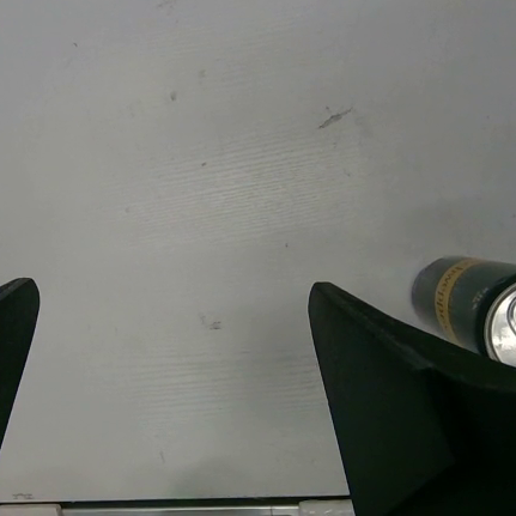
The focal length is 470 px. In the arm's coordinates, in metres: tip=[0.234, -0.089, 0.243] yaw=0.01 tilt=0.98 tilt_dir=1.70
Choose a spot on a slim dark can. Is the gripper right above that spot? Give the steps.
Slim dark can: pixel (513, 313)
Spot straight below the gripper: (231, 281)
Offset right in the image ≈ 0.137 m
Offset up in the image ≈ -0.010 m
Image right, in the arm's axes = (cos(yaw), sin(yaw)) = (cos(0.01), sin(0.01)) = (1.000, 0.010)
Image up, in the arm's axes = (-sin(yaw), cos(yaw)) = (-0.010, 1.000)
Move = offset right × image right + offset up × image up = 0.137 × (1.000, 0.010) + (-0.010) × (-0.010, 1.000) = (0.137, -0.009) m
Target = tip + move = (0.234, -0.089) + (0.137, -0.009) = (0.371, -0.098) m
Distance to move = √(0.137² + (-0.009)²) = 0.137 m
Lined up (within 0.02 m)? 0.137 ≥ 0.02, so no
